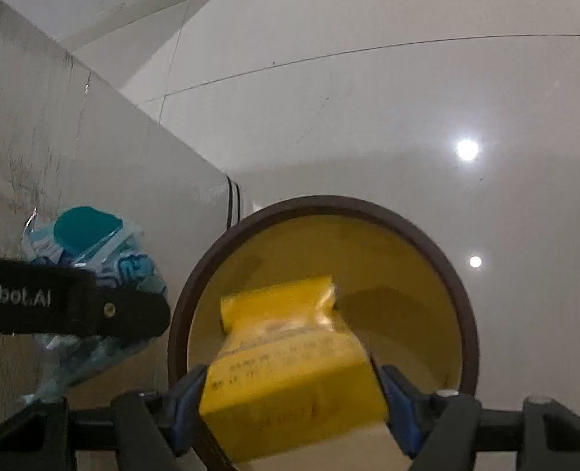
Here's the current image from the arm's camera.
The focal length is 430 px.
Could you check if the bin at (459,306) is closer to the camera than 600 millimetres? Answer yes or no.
yes
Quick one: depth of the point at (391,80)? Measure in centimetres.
~63.8 centimetres
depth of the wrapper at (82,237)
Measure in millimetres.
~164 millimetres
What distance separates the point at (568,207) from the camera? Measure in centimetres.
~48.2 centimetres
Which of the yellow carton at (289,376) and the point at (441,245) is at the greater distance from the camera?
the point at (441,245)
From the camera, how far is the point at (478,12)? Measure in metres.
~0.612 metres
